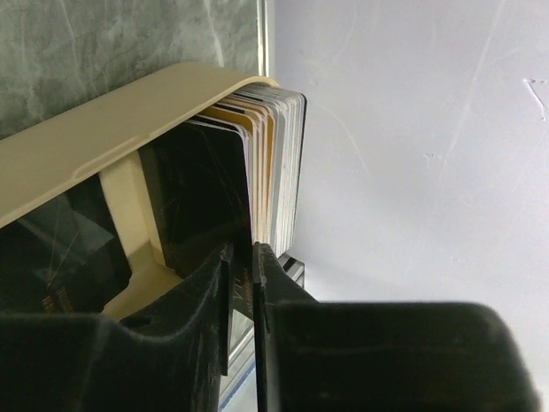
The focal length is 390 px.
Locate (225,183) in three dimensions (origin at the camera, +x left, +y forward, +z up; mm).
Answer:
(19, 144, 8)

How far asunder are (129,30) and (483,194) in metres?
0.24

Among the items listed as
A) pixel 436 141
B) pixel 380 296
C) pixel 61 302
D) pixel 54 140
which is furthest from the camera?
pixel 380 296

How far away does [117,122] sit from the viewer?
0.12m

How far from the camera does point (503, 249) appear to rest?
27.7 cm

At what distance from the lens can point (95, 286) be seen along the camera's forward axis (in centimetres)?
16.4

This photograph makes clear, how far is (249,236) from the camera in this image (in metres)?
0.15

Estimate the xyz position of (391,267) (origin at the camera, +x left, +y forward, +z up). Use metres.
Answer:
(-0.106, 0.352, -0.055)

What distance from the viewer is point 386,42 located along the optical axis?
0.780 feet

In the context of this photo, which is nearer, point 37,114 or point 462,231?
point 37,114

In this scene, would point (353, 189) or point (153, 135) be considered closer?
point (153, 135)

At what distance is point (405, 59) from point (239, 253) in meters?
0.17

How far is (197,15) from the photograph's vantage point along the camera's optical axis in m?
0.17

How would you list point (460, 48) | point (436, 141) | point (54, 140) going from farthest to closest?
point (436, 141) > point (460, 48) > point (54, 140)

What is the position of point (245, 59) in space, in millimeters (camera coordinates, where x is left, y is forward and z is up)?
(16, 210, 81)

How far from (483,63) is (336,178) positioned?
5.50 inches

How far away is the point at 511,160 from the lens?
239 mm

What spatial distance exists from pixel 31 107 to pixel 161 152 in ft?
0.15

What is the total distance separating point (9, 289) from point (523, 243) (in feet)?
0.97

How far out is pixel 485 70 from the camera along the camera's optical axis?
0.22 meters

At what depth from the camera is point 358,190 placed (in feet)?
1.05

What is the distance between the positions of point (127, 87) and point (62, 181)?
6.0 centimetres

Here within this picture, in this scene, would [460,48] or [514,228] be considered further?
[514,228]
